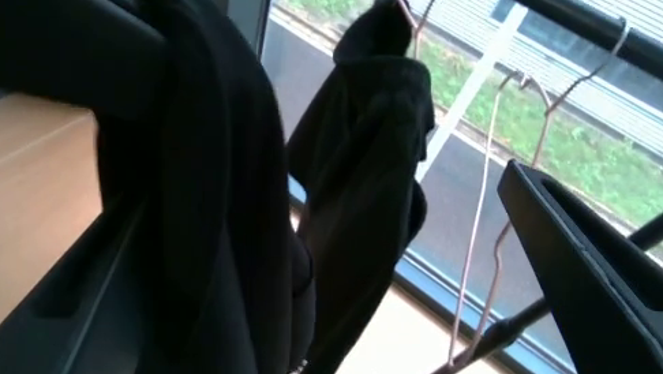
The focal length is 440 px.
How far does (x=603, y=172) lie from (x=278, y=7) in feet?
3.29

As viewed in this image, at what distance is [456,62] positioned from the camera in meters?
1.14

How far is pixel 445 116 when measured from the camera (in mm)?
1225

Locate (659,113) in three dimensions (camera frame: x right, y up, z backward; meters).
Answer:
(0.682, 0.151, -0.948)

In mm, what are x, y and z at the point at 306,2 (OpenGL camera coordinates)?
(-72, 538, -1301)

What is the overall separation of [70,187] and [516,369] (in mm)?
1638

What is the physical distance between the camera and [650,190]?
1.04 metres

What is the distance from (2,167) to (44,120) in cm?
24.3

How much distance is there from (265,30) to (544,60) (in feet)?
2.79

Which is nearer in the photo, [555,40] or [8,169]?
[555,40]

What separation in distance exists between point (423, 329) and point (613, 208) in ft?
2.35

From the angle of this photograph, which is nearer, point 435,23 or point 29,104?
point 435,23

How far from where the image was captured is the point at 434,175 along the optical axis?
135.8 cm

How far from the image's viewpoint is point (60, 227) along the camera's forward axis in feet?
4.54

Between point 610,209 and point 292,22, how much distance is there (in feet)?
3.32

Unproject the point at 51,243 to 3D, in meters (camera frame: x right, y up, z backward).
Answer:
(-0.871, -0.177, -1.324)

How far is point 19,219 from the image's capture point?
133.8 centimetres

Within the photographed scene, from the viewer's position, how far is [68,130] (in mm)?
1588

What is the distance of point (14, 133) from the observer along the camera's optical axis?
4.973ft

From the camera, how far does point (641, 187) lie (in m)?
1.04
